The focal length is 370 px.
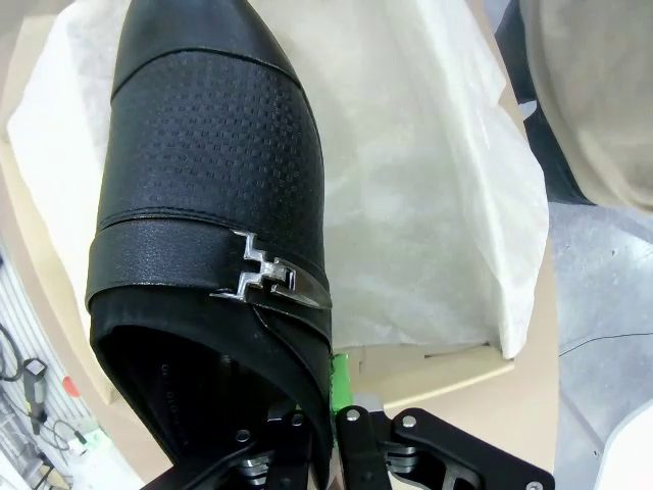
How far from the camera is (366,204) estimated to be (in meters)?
0.32

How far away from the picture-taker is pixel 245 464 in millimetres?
87

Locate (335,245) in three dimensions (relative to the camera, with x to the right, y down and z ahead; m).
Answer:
(0.008, -0.006, 0.326)

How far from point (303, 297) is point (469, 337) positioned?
0.630 ft

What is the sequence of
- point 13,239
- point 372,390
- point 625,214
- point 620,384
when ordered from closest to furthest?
point 372,390 < point 13,239 < point 625,214 < point 620,384

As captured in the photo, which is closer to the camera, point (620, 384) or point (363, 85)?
point (363, 85)

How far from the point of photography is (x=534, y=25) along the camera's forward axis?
0.32 metres

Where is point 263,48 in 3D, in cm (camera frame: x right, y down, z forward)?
(-2.4, -7.7, 12.5)

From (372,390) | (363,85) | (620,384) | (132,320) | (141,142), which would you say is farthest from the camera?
(620,384)

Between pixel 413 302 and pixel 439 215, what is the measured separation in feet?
0.26

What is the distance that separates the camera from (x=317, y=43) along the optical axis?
281 mm

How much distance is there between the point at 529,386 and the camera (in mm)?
352

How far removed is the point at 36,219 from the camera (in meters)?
0.32

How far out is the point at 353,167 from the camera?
12.09 inches

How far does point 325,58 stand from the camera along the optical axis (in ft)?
0.93

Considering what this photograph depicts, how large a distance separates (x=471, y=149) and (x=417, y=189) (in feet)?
0.40

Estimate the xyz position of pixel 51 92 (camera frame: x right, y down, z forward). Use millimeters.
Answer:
(-217, -126, 216)

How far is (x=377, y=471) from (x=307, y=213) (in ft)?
0.28

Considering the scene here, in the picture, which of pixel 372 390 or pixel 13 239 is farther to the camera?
pixel 13 239

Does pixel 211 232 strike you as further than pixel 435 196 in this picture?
No

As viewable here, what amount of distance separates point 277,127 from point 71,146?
0.671ft

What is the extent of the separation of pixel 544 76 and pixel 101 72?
1.408ft

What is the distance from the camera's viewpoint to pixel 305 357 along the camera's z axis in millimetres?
104
